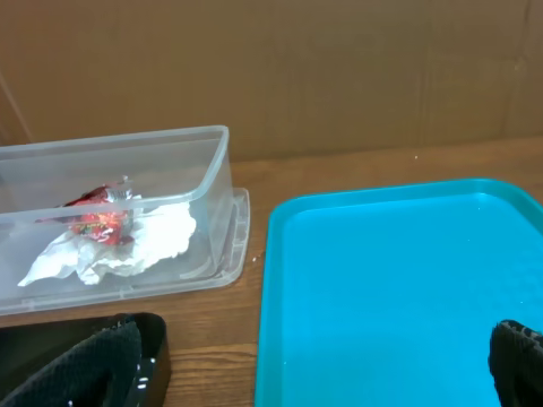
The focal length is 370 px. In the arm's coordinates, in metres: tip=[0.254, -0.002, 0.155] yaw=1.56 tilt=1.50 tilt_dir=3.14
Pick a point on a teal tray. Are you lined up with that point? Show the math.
Teal tray: pixel (404, 265)
Where the gripper would land if lowered straight down: below the image
Offset right in the image ≈ 0.075 m
Offset up in the image ≈ 0.220 m
Image right, in the arm's axes = (cos(yaw), sin(yaw)) = (cos(1.56), sin(1.56)) = (0.011, 1.000)
Image up, in the arm's axes = (-sin(yaw), cos(yaw)) = (-1.000, 0.011)
Move = offset right · image right + offset up · image up = 0.075 · (0.011, 1.000) + 0.220 · (-1.000, 0.011) = (-0.219, 0.077) m
Goal = tip + move = (0.254, -0.002) + (-0.219, 0.077) = (0.035, 0.075) m
Distance to move = √((-0.219)² + 0.077²) = 0.232 m
Lined up (within 0.02 m)? 0.232 ≥ 0.02, so no
